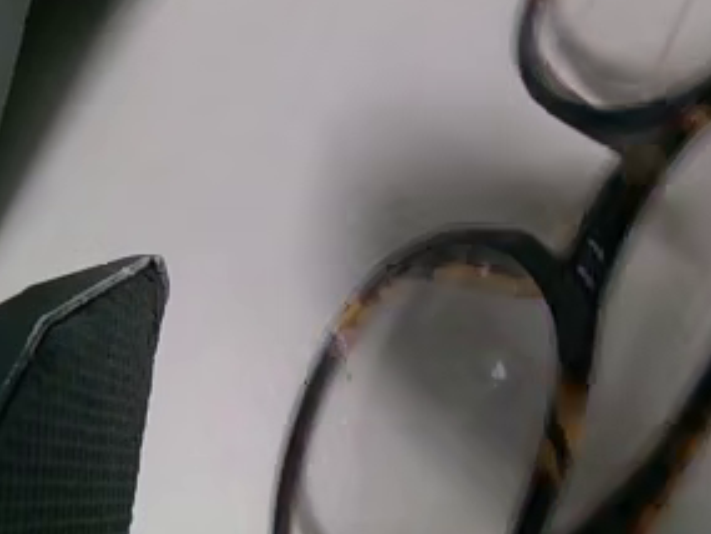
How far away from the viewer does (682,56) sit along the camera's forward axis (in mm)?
122

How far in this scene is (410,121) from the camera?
0.454 ft

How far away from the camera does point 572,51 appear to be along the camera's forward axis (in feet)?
0.424

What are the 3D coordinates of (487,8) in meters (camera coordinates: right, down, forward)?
(0.019, -0.036, 0.136)

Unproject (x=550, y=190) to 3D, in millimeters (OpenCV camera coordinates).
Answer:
(25, -10, 127)

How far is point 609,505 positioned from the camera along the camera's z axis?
0.350 ft

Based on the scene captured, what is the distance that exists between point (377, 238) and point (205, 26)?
0.050 meters

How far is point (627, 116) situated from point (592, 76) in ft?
0.041

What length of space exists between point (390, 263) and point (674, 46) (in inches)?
1.81

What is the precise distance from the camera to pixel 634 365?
4.64 inches

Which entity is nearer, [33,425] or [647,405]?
[33,425]

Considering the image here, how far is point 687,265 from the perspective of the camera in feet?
0.385

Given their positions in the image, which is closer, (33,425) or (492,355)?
(33,425)

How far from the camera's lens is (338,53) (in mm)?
146

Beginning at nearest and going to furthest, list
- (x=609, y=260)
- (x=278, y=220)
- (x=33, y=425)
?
(x=33, y=425)
(x=609, y=260)
(x=278, y=220)

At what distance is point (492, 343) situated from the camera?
0.416 feet
